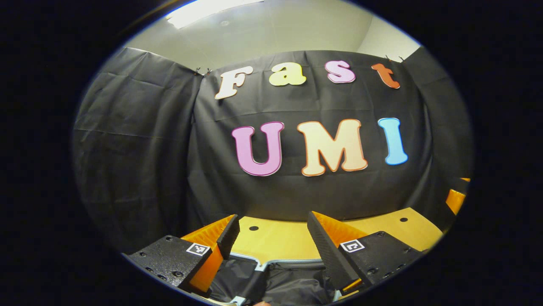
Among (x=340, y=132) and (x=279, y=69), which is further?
(x=279, y=69)

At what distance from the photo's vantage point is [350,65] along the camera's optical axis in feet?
1.939

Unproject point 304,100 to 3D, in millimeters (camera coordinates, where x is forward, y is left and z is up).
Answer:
(679, -187, 344)

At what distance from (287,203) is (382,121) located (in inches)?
29.58

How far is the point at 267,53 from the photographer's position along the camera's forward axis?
0.859 m

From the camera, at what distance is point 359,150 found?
575 mm

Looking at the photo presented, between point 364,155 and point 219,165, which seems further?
point 219,165

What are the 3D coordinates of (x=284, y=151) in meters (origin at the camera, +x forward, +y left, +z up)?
(0.696, -0.067, 0.022)

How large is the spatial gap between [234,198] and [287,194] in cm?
34.4

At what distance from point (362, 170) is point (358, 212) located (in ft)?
0.885

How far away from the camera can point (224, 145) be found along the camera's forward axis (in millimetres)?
820

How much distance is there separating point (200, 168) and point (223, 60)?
1.184m

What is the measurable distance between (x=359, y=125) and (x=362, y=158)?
195mm

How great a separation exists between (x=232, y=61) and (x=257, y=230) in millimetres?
1503

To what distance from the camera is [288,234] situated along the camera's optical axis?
54.0 cm

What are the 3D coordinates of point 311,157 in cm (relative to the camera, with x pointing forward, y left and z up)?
(65.2, -19.9, -1.0)

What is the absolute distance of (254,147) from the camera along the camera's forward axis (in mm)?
746

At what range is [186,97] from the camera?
32.37 inches

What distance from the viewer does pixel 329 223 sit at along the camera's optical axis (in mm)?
108

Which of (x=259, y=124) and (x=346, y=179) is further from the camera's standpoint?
(x=259, y=124)

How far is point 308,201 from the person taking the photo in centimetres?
66.1
